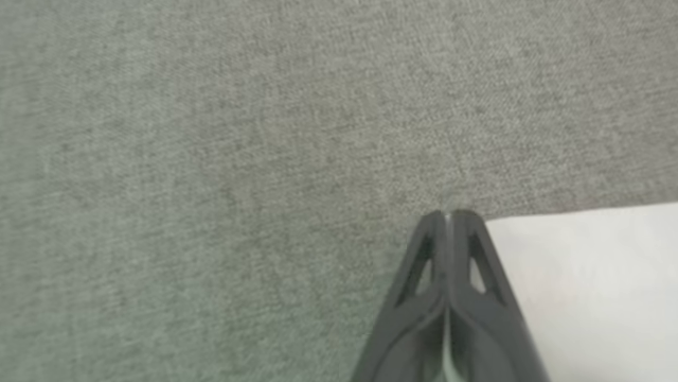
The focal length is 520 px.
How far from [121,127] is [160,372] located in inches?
2.14

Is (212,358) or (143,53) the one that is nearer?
(212,358)

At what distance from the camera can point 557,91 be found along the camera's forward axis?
11.2cm

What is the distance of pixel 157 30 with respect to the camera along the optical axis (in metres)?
0.13

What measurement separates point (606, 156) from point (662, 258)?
1.00 inches

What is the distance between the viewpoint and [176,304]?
0.345 ft

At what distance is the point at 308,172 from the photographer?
0.11 m

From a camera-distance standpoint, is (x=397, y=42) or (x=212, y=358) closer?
(x=212, y=358)

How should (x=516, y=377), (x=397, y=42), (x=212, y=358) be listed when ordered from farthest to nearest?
(x=397, y=42) > (x=212, y=358) > (x=516, y=377)

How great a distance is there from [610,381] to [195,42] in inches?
4.66

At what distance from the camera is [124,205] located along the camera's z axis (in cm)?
11.5

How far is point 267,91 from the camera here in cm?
12.1

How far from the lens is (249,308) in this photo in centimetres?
10.3

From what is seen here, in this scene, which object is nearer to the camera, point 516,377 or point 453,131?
point 516,377

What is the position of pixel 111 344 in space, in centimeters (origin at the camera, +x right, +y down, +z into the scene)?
(-4.3, 2.9, 10.4)

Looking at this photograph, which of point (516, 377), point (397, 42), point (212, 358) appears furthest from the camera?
point (397, 42)

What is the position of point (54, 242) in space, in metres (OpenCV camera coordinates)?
(-0.057, 0.011, 0.114)

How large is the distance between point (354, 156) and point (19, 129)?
0.07 metres

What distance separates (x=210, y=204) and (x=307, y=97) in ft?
0.10

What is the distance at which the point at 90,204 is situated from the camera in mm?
116

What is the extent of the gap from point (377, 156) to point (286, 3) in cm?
4.8

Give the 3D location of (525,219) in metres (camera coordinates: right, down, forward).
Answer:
(0.039, 0.006, 0.101)

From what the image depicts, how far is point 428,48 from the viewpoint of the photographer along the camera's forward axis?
0.12 m
